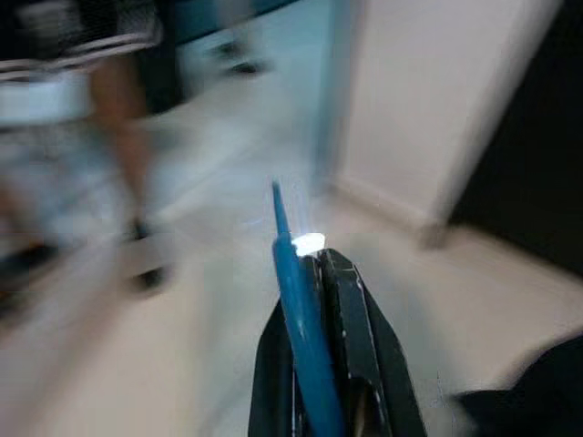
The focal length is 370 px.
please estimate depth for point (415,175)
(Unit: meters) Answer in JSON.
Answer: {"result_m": 0.943}
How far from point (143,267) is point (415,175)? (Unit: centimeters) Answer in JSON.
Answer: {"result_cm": 72.0}
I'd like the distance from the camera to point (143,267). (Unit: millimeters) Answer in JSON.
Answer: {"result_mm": 917}
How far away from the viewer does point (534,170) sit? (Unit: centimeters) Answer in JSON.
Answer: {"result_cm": 87.8}
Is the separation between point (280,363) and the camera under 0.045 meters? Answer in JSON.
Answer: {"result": false}
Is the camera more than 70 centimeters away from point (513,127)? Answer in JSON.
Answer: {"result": true}
